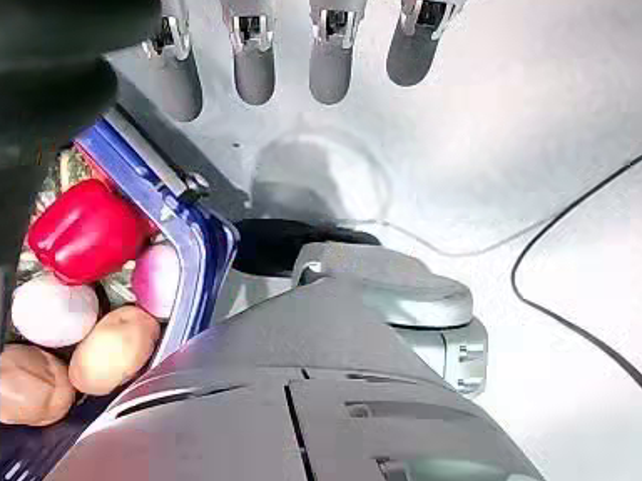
Question: What's the camera depth reading for the surface at (448, 217)?
Answer: Looks like 66.9 centimeters.

Question: What's the camera depth reading for the surface at (420, 196)?
Answer: Looks like 66.2 centimeters.

Question: What's the camera depth reading for the surface at (473, 241)?
Answer: Looks like 67.4 centimeters.

Question: What's the camera depth reading for the surface at (413, 17)?
Answer: Looks like 15.3 centimeters.

Question: What's the camera depth reading for the surface at (463, 212)?
Answer: Looks like 66.6 centimeters.

Question: What's the camera depth reading for the surface at (183, 81)?
Answer: Looks like 17.0 centimeters.

Question: From this vantage point, how far off is the surface at (184, 101)?
Answer: The depth is 17.8 centimeters.

